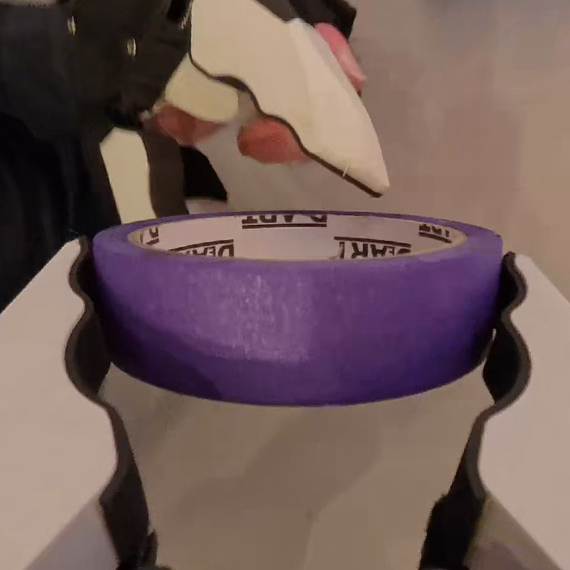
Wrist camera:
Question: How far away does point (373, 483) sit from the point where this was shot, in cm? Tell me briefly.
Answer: From where the picture was taken, point (373, 483) is about 28.3 centimetres away.

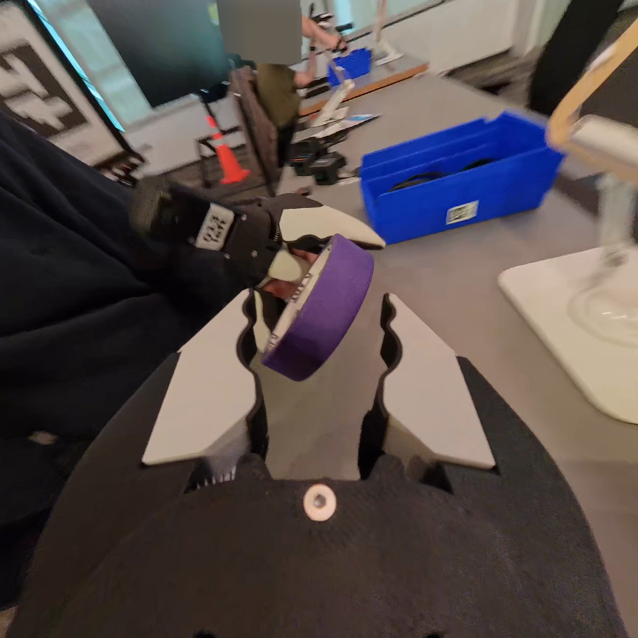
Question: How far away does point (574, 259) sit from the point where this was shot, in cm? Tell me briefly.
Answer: From where the picture was taken, point (574, 259) is about 36.1 centimetres away.

